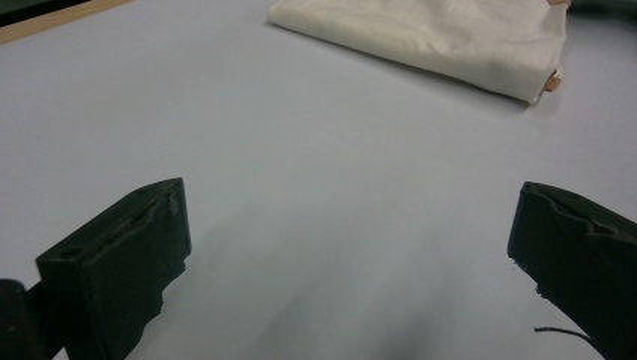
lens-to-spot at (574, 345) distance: 5 inches.
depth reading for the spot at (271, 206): 6 inches.
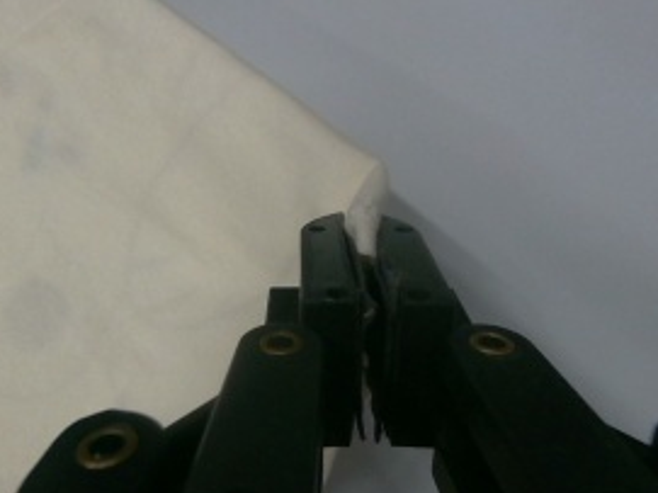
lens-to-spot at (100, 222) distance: 7 inches.
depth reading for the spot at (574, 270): 6 inches.
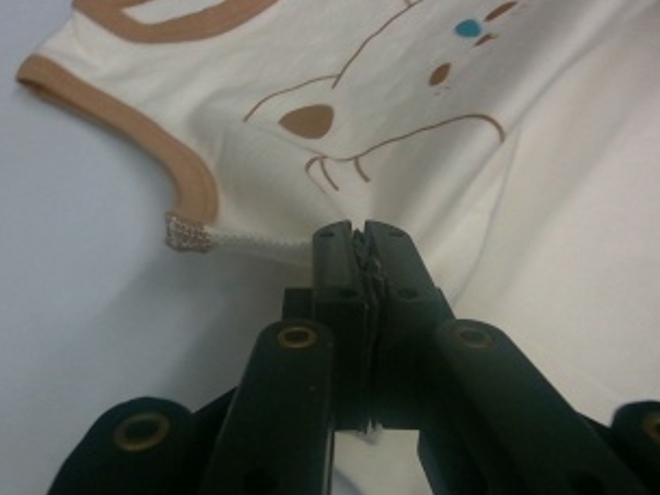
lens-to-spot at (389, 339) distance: 3 inches.
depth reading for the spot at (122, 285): 6 inches.
